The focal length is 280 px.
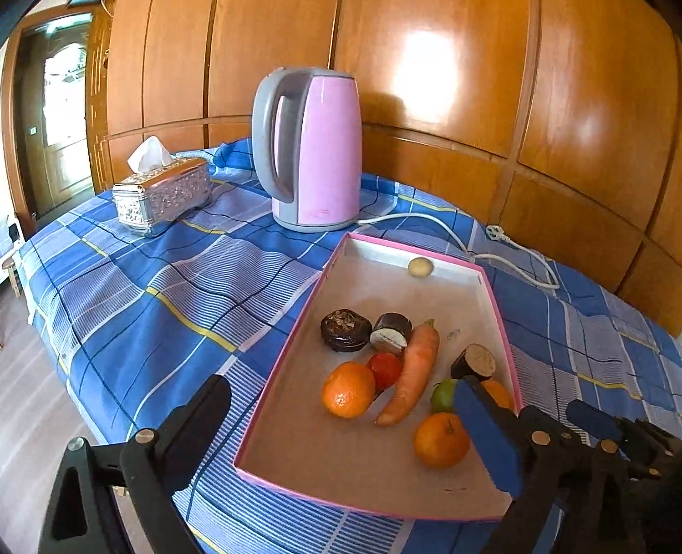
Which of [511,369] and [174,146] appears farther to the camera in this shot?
[174,146]

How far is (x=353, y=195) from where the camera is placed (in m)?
0.421

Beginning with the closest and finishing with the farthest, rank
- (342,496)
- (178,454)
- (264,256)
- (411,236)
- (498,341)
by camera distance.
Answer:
(178,454), (342,496), (498,341), (264,256), (411,236)

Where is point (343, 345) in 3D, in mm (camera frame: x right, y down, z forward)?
(2, 55, 222)

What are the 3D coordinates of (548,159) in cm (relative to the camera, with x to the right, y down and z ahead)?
(39.4, -23.3, 39.2)

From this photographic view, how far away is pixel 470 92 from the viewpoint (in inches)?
15.65

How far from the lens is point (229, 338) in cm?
22.7

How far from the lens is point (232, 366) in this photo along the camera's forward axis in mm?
206

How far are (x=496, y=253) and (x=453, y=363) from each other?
0.291 metres

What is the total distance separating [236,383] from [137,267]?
0.262 m

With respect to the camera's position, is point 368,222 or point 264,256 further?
point 368,222

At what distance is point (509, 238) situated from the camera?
505 millimetres

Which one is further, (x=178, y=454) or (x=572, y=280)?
(x=572, y=280)

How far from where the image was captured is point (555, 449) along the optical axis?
0.163ft

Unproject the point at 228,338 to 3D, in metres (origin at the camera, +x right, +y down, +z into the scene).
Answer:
(-0.099, 0.053, 0.227)

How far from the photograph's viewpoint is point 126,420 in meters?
0.153

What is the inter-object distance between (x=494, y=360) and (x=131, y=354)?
1.080ft

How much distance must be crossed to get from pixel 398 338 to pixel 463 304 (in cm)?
13.5

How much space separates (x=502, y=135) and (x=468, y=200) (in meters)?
0.155

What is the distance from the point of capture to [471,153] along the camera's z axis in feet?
1.520

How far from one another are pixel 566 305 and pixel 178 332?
1.695 ft

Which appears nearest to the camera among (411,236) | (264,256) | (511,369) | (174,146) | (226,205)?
(511,369)

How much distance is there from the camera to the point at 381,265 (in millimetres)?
354
